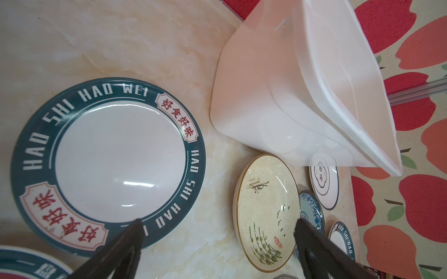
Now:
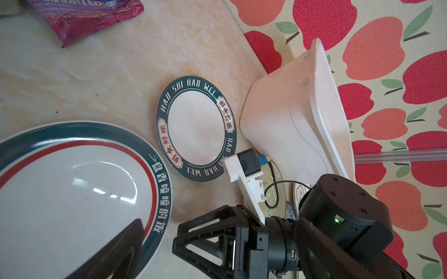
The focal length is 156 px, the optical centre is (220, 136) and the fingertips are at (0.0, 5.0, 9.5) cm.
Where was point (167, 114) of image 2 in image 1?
[50, 168]
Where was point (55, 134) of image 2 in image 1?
out of view
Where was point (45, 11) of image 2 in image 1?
out of view
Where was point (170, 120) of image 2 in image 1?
[63, 174]
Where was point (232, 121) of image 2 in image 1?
[193, 124]
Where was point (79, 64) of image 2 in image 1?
out of view
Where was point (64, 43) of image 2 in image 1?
out of view
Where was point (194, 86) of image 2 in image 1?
[102, 96]
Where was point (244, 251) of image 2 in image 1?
out of view
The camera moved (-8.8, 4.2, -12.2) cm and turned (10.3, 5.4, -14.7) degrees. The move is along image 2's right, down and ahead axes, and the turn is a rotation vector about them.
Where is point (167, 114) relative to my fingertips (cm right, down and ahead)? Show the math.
Same point in image 1: (50, 168)
Lens distortion: small
With the camera's turn undone = (50, 168) rotated by (-10.3, -5.4, 14.7) degrees = (1, 150)
Shift in x = 1 − 167 = -166 px
Pixels from centre = 1 − 220 = -219 px
Depth = (focal length × move right − pixels from centre × move ahead) / shift = (156 × (-8.8) − (-219) × (-12.2)) / (-166) = (-1372.8 − 2671.8) / (-166) = -4044.6 / (-166) = 24.4 cm
Right of the camera = (x − centre x) × depth / focal length = (167 − 220) × 24.4 / 156 = -8.3 cm
Down from the camera = (y − centre y) × depth / focal length = (114 − 136) × 24.4 / 156 = -3.4 cm
From the fingertips = (right, down, depth) − fingertips = (-8.3, -3.4, 24.4) − (0.0, 5.0, 9.5) = (-8.3, -8.4, 14.9) cm
Between the fingers? no
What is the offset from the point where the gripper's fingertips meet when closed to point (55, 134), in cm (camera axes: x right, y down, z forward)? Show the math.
Same point in image 1: out of view, so can't triangulate
Estimated depth ≈ 15.5 cm
Right of the camera = (x − centre x) × depth / focal length = (55 − 220) × 15.5 / 156 = -16.4 cm
Down from the camera = (y − centre y) × depth / focal length = (134 − 136) × 15.5 / 156 = -0.2 cm
From the fingertips = (right, down, depth) − fingertips = (-16.4, -0.2, 15.5) − (0.0, 5.0, 9.5) = (-16.4, -5.2, 6.0) cm
Between the fingers? no
